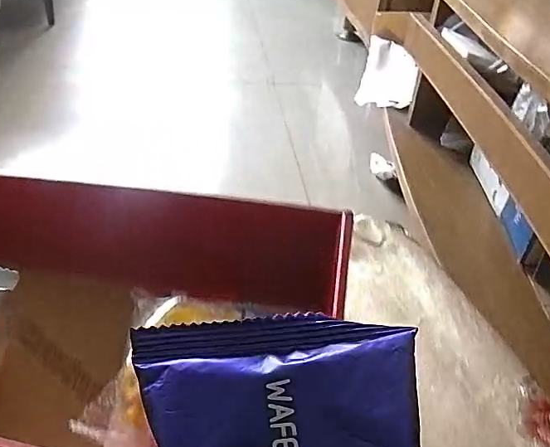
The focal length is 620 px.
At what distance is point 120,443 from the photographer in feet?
0.824

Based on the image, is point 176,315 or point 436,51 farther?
point 436,51

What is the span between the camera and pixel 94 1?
178.8 cm

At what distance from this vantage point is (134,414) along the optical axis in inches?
10.16

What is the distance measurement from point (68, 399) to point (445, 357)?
8.28 inches

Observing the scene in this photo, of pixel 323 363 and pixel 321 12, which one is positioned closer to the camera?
pixel 323 363

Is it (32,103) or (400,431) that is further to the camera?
(32,103)

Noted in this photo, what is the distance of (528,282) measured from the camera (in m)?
0.644

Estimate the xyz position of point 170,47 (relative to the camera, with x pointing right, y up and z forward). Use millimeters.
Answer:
(-252, 434, 1458)

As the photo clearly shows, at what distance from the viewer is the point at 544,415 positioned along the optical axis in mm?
312

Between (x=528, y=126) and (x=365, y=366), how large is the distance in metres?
0.484

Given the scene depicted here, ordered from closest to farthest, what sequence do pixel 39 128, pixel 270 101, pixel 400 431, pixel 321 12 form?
pixel 400 431 < pixel 39 128 < pixel 270 101 < pixel 321 12

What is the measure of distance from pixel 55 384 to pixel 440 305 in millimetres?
233

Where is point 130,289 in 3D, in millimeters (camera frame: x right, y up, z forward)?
(-86, -38, 363)

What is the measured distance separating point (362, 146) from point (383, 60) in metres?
0.168

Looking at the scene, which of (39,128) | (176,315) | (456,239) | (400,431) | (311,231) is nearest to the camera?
(400,431)

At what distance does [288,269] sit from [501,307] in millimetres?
348

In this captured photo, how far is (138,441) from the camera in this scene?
0.253 metres

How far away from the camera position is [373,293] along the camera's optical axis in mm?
378

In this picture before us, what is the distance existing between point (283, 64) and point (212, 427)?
135.8cm

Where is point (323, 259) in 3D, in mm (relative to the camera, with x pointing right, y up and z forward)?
(27, -20, 343)

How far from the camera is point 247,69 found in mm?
1377

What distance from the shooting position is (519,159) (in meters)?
0.528
